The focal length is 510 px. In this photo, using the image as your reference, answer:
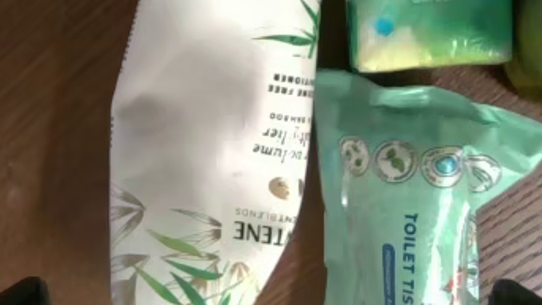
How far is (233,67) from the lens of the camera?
15.4 centimetres

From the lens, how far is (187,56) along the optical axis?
0.152 m

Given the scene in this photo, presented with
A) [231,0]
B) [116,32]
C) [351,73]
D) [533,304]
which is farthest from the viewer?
[116,32]

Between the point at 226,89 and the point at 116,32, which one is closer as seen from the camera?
the point at 226,89

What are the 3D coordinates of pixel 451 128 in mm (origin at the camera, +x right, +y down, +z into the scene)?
(55, -7, 158)

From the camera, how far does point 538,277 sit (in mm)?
210

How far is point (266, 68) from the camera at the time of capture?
0.513ft

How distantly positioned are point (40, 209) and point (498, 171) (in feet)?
0.581

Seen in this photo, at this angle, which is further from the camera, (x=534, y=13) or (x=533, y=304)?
(x=534, y=13)

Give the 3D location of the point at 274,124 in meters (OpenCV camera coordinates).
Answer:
(0.001, -0.009, 0.162)

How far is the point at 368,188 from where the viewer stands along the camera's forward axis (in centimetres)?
16.6

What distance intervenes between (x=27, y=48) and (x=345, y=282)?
153 millimetres

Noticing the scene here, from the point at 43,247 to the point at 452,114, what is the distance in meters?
0.172

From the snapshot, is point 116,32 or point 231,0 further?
point 116,32

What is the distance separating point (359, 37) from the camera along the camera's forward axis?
0.169 m

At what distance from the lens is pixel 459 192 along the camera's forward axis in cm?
15.7

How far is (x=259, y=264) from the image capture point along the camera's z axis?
161mm

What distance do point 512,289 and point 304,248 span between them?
0.420ft

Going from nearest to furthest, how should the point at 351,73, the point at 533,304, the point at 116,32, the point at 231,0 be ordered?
the point at 533,304
the point at 231,0
the point at 351,73
the point at 116,32

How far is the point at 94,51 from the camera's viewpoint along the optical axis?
20.2 cm

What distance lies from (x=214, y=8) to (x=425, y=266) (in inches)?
4.01

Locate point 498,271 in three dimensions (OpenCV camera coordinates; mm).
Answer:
(91, 47, 210)
